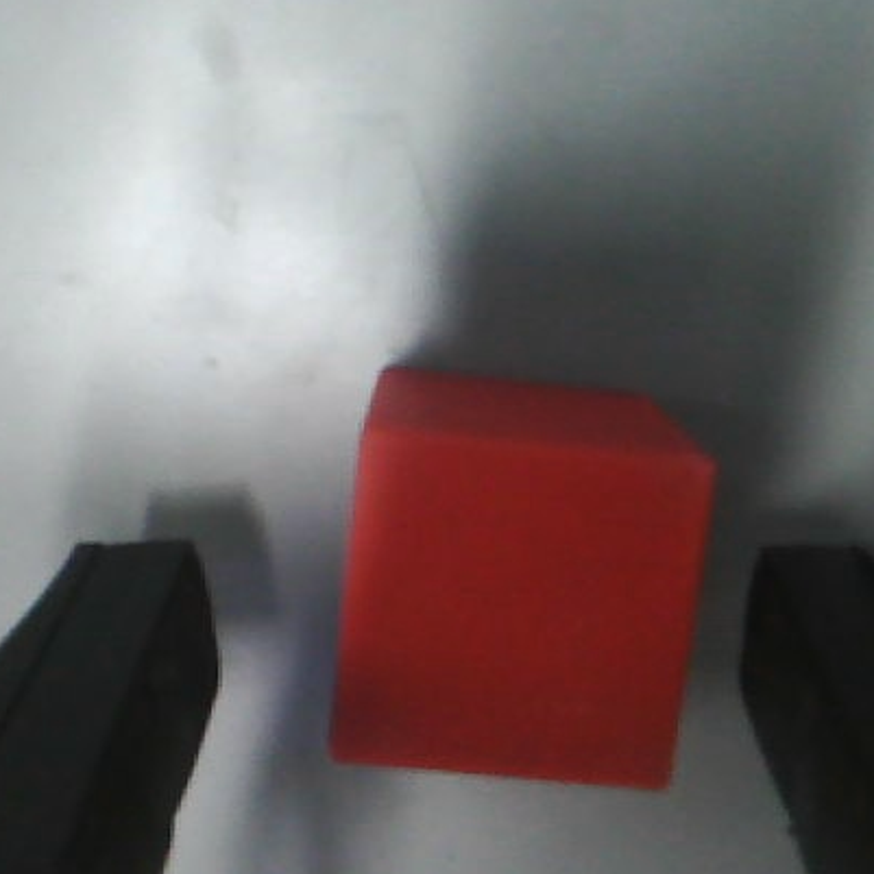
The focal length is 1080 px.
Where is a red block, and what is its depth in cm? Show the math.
Pixel: (530, 543)
Opposite edges: (350, 562), (694, 601)
Apparent size = √((694 − 350)² + (601 − 562)²) = 346 px
Real size ≈ 3.4 cm
Distance from the camera = focal length × real size / apparent size = 1080 × 3.4 / 346 = 10.6 cm
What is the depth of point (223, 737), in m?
0.144
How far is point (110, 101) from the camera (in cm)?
13.1
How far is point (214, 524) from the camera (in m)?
0.139
